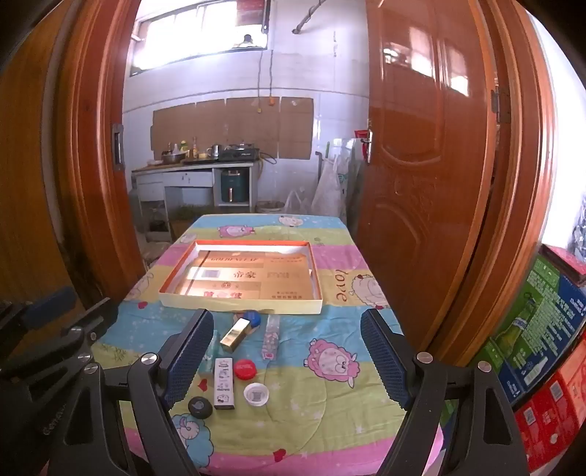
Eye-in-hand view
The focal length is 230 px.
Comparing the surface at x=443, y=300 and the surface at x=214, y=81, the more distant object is the surface at x=214, y=81.
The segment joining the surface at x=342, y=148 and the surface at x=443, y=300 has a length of 2.0 m.
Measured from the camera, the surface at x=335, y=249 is 0.6 m away.
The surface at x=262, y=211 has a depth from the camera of 2.0 m.
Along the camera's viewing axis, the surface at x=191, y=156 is 2.1 m out.
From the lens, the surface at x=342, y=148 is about 2.1 m away.
